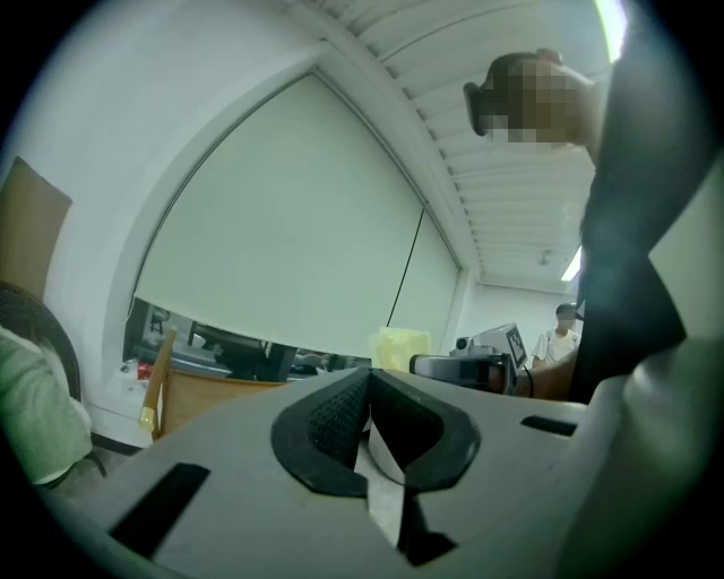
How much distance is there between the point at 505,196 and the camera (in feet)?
5.178

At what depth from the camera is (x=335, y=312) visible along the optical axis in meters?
1.153

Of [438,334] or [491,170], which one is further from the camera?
[438,334]

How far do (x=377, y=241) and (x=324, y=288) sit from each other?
0.607 meters

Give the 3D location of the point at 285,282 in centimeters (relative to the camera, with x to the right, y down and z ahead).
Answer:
(-44.4, -2.8, 89.7)

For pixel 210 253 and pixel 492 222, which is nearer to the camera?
pixel 210 253

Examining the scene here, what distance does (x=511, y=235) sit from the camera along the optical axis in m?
2.060

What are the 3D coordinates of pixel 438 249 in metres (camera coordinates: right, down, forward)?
(0.997, -0.521, 2.213)

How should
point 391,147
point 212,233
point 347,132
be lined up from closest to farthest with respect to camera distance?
1. point 212,233
2. point 347,132
3. point 391,147

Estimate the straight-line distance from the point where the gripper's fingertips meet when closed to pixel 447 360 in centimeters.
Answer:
9.2

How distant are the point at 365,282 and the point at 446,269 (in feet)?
5.674

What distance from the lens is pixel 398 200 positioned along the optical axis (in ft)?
4.968

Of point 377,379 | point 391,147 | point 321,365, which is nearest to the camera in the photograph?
point 377,379

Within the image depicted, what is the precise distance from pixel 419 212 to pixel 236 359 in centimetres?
215.4

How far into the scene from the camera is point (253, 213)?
735mm

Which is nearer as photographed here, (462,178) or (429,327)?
(462,178)

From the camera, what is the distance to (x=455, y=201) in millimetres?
1924

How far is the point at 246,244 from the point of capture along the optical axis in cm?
73.3

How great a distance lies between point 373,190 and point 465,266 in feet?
7.965

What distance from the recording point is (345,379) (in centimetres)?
9.3

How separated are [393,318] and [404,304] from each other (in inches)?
8.53

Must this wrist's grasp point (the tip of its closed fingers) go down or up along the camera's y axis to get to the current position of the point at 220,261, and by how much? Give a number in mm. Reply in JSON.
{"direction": "up", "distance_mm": 173}

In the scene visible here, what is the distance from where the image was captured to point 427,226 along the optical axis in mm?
1930

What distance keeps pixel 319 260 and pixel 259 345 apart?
45.48 inches

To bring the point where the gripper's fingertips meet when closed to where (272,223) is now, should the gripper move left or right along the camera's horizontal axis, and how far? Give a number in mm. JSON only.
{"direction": "left", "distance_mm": 503}

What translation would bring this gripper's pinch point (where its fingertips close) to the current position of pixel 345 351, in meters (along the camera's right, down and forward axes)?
(-0.161, 0.436, 1.143)

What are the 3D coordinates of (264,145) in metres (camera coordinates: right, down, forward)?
(-0.552, -0.775, 0.688)
